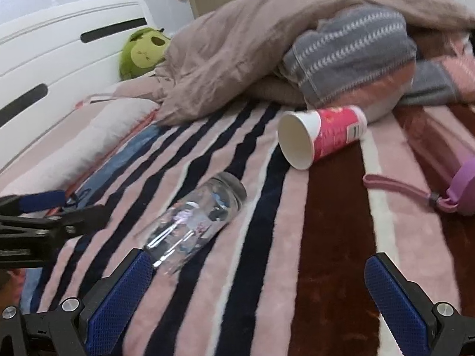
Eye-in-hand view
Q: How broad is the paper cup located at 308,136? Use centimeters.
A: 6.3 centimeters.
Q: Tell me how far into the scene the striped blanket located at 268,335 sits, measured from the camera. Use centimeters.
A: 18.5 centimeters.
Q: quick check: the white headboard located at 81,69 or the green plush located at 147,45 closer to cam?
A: The white headboard.
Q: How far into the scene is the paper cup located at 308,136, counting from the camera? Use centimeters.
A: 30.7 centimeters.
